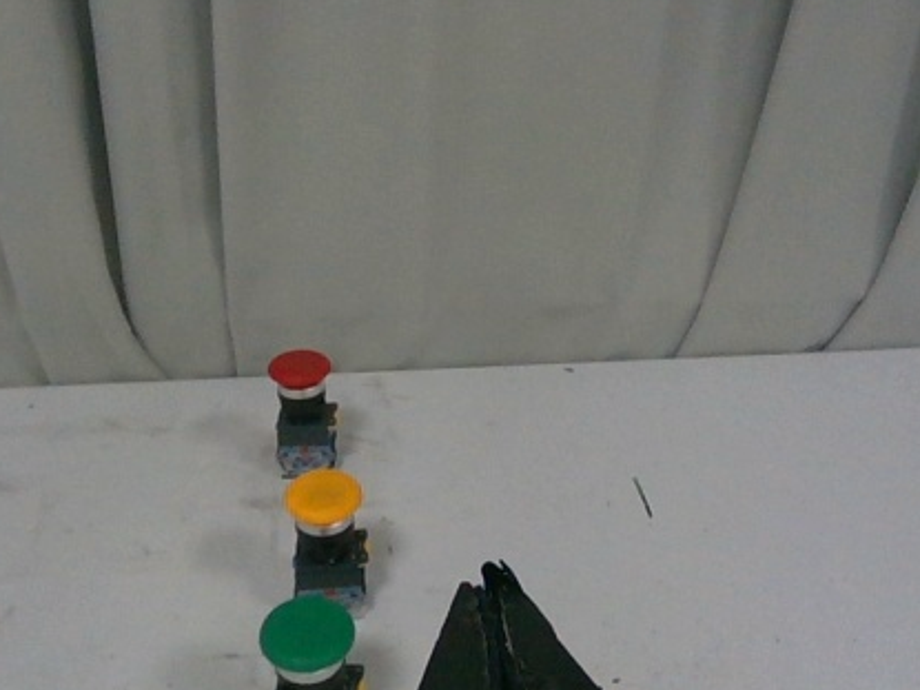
If the image is revealed gradually from the bottom up, which of the yellow button at column 322, row 500 or the red-capped button at column 298, row 369 appears last? Return JSON. -> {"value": "the red-capped button"}
If a waterline drawn on the image rose steadily from its bottom edge, which of the red-capped button at column 298, row 369 or the yellow button at column 322, row 500 would it reach last? Return JSON. -> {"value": "the red-capped button"}
